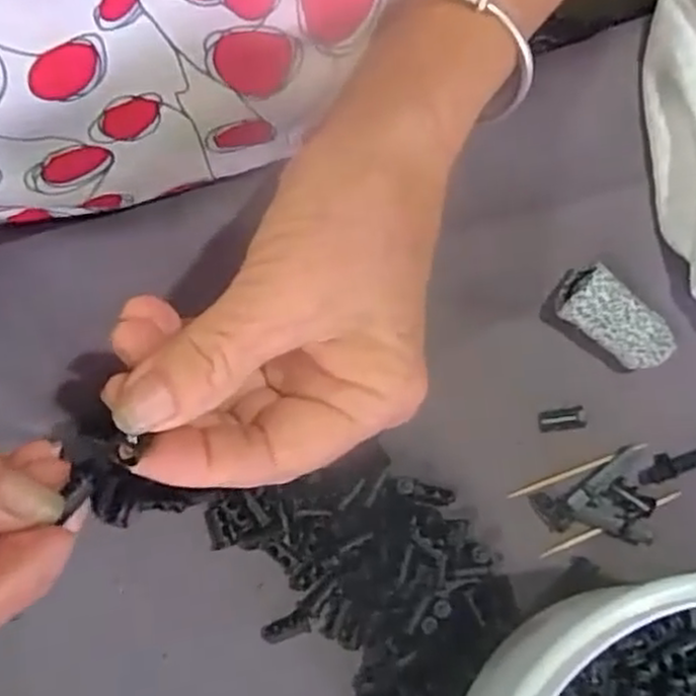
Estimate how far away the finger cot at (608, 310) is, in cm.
29.9
